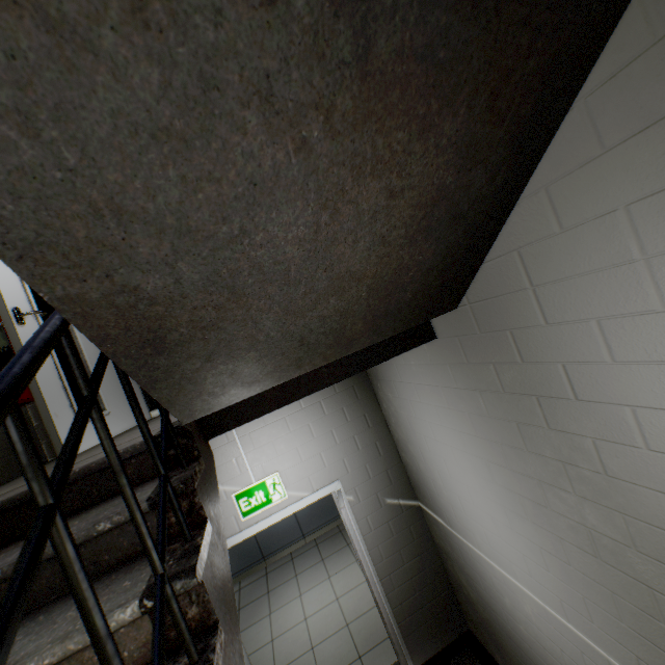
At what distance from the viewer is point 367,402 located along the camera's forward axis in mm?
3656

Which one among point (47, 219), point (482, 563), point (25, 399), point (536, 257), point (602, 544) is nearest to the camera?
point (47, 219)

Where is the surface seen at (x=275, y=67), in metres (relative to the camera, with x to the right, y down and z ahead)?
(-0.10, -0.47, 0.59)

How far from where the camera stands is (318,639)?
4301 mm

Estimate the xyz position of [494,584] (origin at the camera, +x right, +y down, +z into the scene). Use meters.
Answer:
(1.32, 2.05, 2.71)

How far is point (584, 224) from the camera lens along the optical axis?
109 centimetres

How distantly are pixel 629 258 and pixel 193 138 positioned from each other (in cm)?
124

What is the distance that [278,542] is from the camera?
6355 millimetres

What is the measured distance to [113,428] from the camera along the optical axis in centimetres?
257

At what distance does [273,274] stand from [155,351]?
0.43 metres

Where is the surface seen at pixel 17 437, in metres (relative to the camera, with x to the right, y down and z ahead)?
(-0.54, 0.18, 0.57)

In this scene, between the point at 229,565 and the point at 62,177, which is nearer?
the point at 62,177

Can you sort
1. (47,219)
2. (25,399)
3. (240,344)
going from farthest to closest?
(25,399)
(240,344)
(47,219)

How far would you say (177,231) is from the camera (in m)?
0.74

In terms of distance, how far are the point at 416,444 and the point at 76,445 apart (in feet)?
9.49

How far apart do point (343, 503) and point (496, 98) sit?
322 centimetres

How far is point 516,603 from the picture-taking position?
97.3 inches

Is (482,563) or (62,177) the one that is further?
(482,563)

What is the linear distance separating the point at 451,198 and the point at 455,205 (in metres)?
0.05

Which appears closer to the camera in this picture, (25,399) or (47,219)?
(47,219)

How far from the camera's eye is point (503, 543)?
234 cm

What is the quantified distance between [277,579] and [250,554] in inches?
29.7

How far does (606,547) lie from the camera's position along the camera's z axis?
1.51 meters
